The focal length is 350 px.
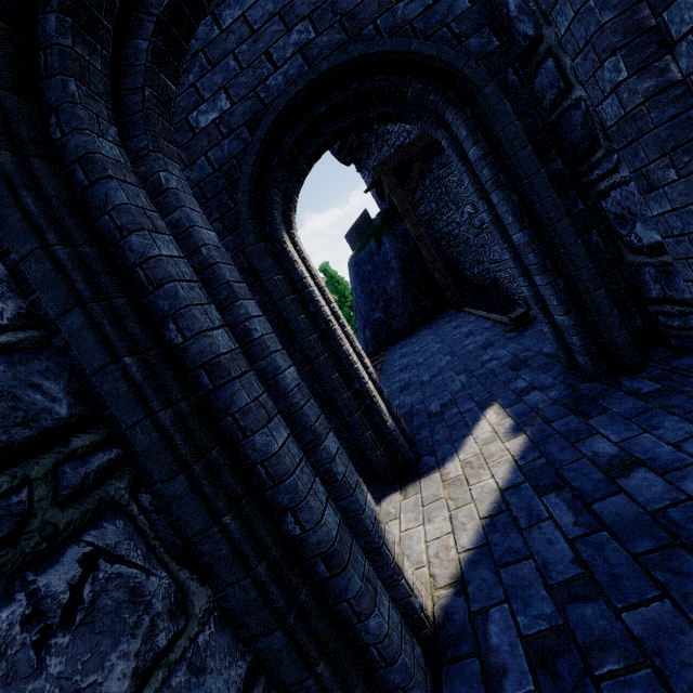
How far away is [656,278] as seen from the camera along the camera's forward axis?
2570 mm

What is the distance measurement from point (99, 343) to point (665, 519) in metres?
2.37

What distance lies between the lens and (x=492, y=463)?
2.62 meters

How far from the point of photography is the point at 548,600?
1498 mm

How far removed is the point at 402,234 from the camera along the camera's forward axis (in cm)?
1217

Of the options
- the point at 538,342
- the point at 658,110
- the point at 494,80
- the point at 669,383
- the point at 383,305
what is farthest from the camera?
the point at 383,305

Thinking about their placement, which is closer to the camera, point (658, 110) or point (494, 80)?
point (658, 110)

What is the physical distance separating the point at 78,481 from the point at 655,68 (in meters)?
2.48

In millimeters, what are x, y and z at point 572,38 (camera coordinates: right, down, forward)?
(867, -1183, 1330)

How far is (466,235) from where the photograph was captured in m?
12.4

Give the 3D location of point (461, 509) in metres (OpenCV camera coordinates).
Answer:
(0.78, 1.10, 2.33)

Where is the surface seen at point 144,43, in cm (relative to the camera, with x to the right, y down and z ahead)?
(-84, -126, 145)

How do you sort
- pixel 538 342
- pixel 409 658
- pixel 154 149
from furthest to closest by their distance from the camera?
1. pixel 538 342
2. pixel 154 149
3. pixel 409 658

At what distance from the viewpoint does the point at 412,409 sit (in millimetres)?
4711

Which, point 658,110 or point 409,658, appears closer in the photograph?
point 658,110

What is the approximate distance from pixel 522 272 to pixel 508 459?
5.62 ft

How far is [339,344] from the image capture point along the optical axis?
3213 mm

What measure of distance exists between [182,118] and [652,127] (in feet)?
11.4

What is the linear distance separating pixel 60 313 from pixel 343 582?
1.33m

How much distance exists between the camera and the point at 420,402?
4809 millimetres

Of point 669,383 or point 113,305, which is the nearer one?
point 113,305

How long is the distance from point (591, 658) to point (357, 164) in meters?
16.9

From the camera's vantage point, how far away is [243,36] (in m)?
2.98
